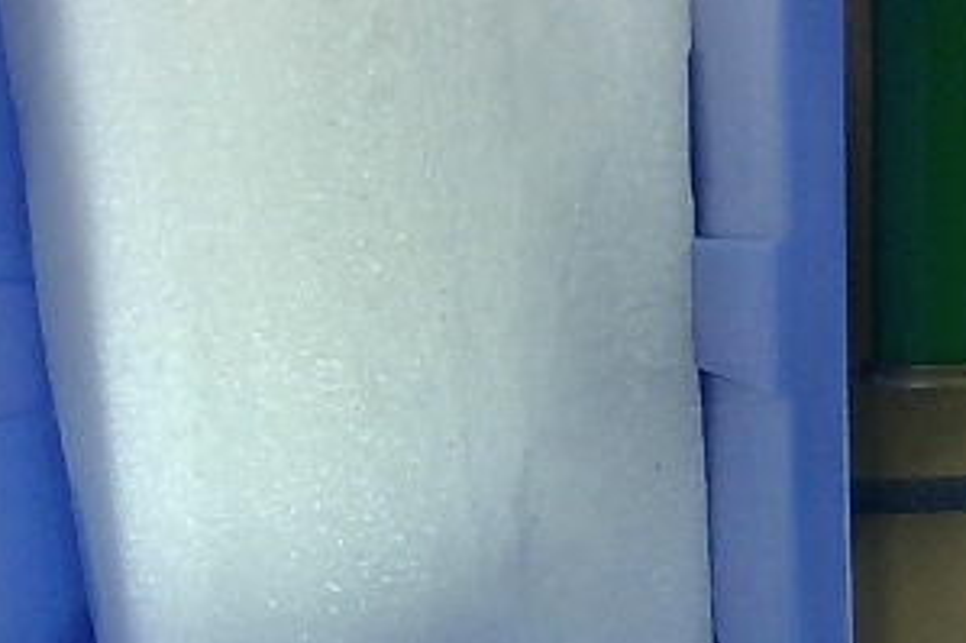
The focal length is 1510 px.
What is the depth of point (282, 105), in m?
0.378
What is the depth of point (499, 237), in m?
0.385
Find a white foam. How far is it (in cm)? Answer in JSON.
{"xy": [344, 21], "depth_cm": 37.4}
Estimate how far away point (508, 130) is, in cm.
38.0
